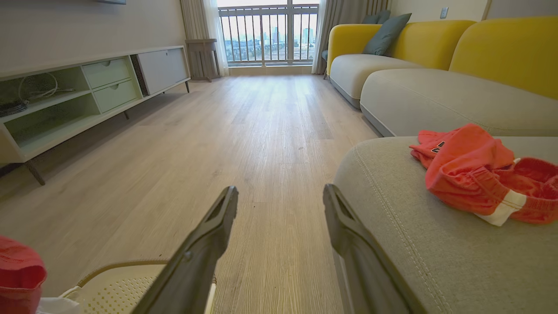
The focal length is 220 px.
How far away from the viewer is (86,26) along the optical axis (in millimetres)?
1558

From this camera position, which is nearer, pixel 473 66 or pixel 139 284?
pixel 139 284

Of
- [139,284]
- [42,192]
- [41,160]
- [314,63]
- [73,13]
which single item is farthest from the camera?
[314,63]

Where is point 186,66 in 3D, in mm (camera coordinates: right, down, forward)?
(-1063, -1055, 2498)

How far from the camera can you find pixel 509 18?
115.0 cm

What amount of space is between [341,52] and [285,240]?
267.9 cm

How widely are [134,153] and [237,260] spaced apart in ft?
3.37

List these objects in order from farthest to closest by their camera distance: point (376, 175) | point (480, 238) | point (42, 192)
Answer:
point (42, 192), point (376, 175), point (480, 238)

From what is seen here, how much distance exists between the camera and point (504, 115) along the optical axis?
0.67 meters

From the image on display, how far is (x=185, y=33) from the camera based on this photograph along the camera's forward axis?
3.20 metres

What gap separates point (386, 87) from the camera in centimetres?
125.9

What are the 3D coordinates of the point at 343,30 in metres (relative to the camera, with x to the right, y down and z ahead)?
(0.790, -1.540, 2.609)

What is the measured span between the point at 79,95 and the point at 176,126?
0.59 meters

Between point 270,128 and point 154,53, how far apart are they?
1263 millimetres

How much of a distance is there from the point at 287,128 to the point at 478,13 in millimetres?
1771

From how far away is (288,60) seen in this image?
3.91 metres

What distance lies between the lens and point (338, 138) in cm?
137.0

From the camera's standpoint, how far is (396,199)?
1.140ft

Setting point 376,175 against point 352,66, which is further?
point 352,66

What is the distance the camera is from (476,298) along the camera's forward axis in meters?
0.20

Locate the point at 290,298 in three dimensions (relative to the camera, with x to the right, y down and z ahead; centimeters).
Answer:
(3.0, 36.1, 54.8)

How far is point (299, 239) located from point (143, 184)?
778mm
